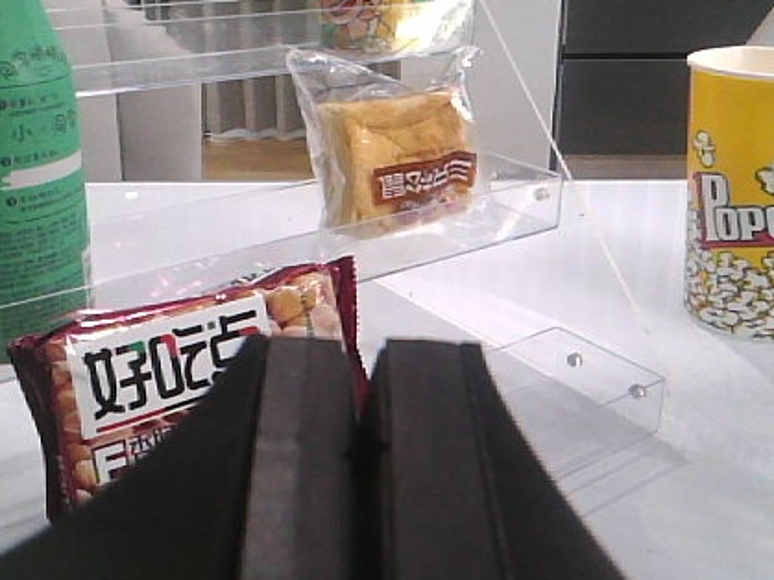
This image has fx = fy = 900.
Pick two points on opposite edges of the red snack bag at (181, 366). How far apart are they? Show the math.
Actual size ≈ 14.1 cm
Opposite edges: (37, 427), (355, 293)
Size in the image = sqrt((355 - 37)^2 + (427 - 293)^2) = 345 px
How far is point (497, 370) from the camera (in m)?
0.566
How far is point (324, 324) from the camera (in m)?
0.384
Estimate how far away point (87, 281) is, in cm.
38.3
